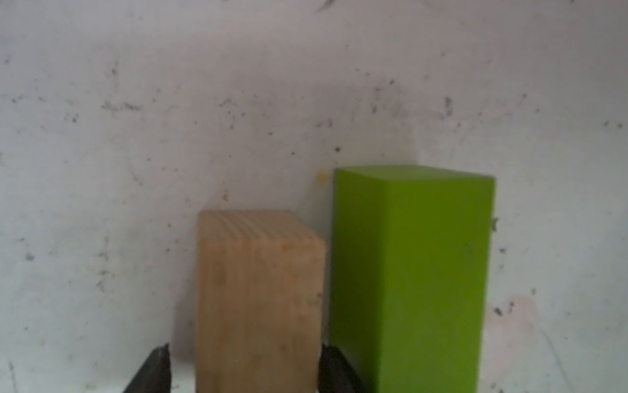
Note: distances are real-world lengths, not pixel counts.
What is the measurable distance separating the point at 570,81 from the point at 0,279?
0.622ft

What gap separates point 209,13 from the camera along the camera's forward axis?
8.5cm

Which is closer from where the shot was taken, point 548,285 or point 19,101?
point 19,101

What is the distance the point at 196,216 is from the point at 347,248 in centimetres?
4.5

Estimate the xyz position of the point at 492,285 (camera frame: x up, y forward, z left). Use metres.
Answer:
(-0.029, 0.134, -0.061)

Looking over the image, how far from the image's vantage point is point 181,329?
0.098 meters

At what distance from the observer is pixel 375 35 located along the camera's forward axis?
0.339 ft

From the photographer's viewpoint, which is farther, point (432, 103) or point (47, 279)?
point (432, 103)

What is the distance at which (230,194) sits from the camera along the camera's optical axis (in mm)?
96

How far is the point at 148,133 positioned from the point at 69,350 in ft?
0.215

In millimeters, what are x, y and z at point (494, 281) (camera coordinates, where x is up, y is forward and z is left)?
(-28, 134, -62)

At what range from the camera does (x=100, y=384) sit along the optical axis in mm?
92

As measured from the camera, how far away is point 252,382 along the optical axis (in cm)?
7.5

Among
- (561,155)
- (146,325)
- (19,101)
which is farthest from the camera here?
(561,155)

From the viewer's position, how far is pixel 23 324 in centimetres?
8.1

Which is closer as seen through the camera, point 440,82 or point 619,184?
point 440,82

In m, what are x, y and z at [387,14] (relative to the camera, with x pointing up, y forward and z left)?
(0.052, 0.103, -0.021)

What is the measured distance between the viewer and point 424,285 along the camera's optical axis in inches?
3.43

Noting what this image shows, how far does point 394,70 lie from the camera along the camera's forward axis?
0.107 m

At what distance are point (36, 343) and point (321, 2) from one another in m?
0.126

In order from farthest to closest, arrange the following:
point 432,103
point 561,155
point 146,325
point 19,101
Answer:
point 561,155
point 432,103
point 146,325
point 19,101

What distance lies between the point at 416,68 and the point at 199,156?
7.3 cm
